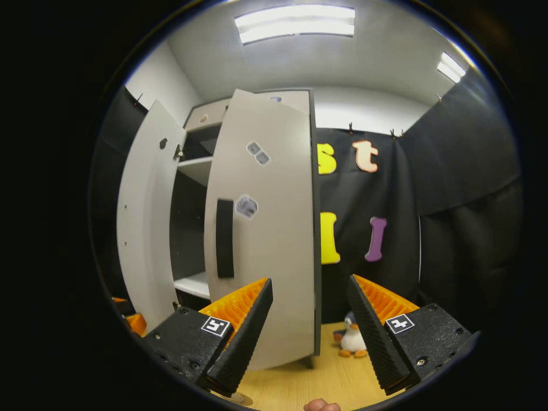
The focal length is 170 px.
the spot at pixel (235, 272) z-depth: 36.8 cm.
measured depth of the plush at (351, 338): 34.5 cm.
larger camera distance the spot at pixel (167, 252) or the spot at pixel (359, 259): The spot at pixel (359, 259).
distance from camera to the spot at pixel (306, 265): 35.7 cm.
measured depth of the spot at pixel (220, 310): 8.9 cm.
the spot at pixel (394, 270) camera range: 77.0 cm.
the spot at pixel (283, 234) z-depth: 37.8 cm.
